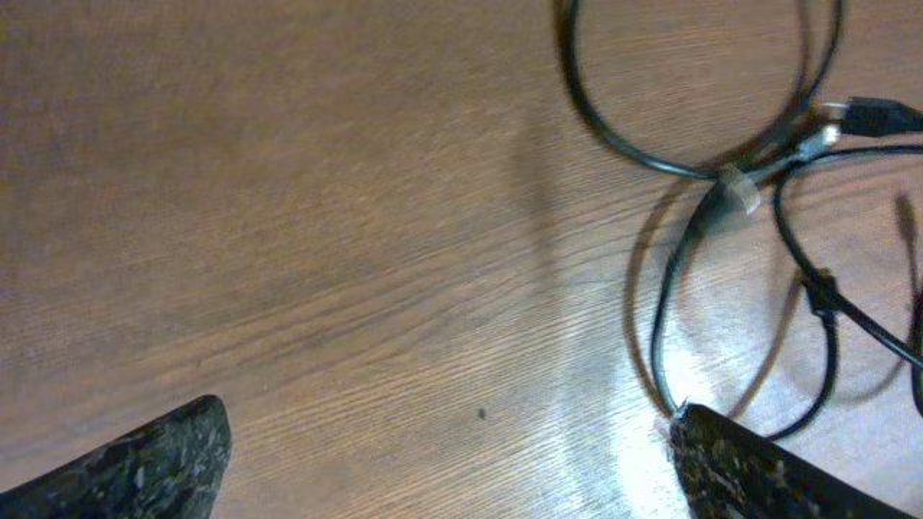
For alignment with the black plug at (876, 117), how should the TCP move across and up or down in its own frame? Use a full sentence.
The in-plane displacement from the gripper axis to the black plug at (876, 117) amounts to 0.253 metres to the right and 0.026 metres up.

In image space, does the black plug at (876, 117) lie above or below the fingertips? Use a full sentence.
The black plug at (876, 117) appears above the fingertips in the image.

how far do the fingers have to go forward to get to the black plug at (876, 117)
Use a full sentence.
The forward offset of the black plug at (876, 117) from the gripper's fingertips along the approach axis is 0.223 metres.

